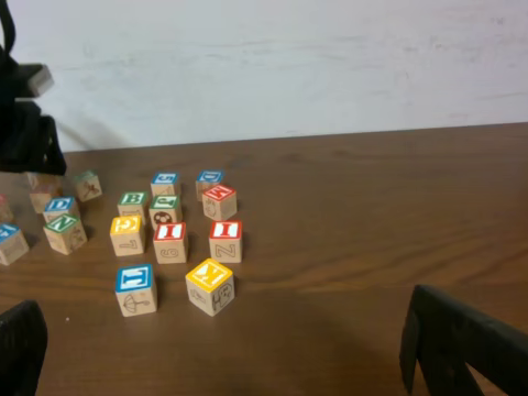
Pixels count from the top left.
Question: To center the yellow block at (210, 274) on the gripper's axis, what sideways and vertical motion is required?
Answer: 0.3 in left, then 4.5 in down

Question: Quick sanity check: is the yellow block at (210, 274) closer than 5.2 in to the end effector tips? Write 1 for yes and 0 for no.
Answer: 0

